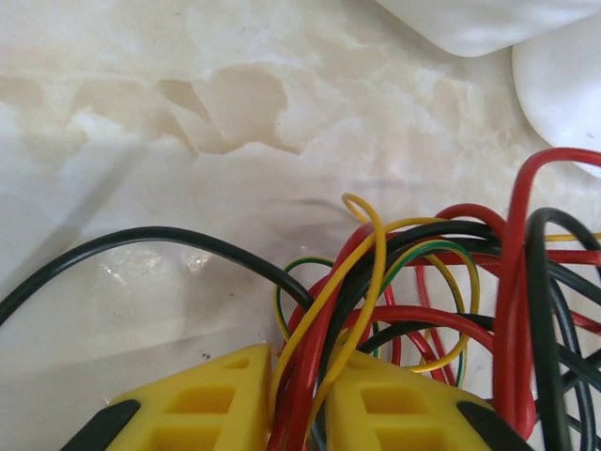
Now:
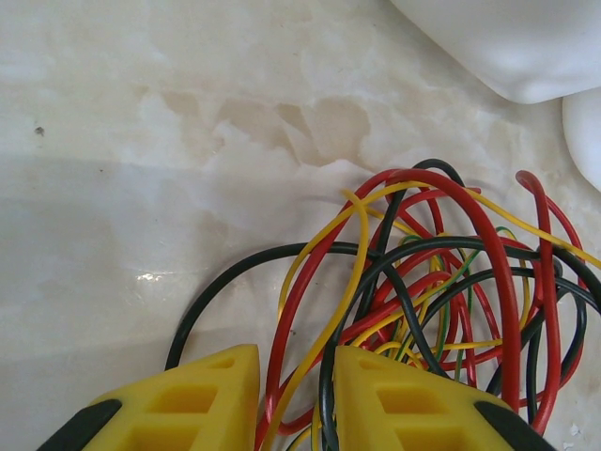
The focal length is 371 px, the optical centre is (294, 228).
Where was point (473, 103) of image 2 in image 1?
[413, 60]
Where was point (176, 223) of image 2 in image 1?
[26, 249]
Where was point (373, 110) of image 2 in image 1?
[289, 78]
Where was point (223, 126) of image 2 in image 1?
[83, 116]
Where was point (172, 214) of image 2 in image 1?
[19, 239]
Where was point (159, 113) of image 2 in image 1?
out of view
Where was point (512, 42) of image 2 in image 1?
out of view
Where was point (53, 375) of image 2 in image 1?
out of view
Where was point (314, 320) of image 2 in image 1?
[232, 338]
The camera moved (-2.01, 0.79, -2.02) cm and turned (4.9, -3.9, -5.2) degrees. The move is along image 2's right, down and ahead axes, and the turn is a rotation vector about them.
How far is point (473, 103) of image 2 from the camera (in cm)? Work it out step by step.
In image 1: (413, 60)
Lens distortion: small
With the camera's turn undone = (413, 60) rotated by (-4.9, 3.9, 5.2) degrees = (450, 105)
Disparity in x = 450 - 473 = -23 px
Pixels from centre = 450 - 294 = 156 px
Depth = (focal length · move right - pixels from centre · move ahead) / disparity = (371 · (-2.01) - 156 · (-2.02)) / (-23) = (-745.71 - (-315.12)) / (-23) = -430.59 / (-23) = 18.7 cm
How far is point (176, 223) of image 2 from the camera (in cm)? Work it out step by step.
In image 1: (26, 249)
Lens distortion: small
With the camera's turn undone = (26, 249) rotated by (-4.9, 3.9, 5.2) degrees = (59, 257)
Disparity in x = 59 - 176 = -117 px
Pixels from centre = 59 - 294 = -235 px
Depth = (focal length · move right - pixels from centre · move ahead) / disparity = (371 · (-2.01) - (-235) · (-2.02)) / (-117) = (-745.71 - 474.7) / (-117) = -1220.41 / (-117) = 10.4 cm
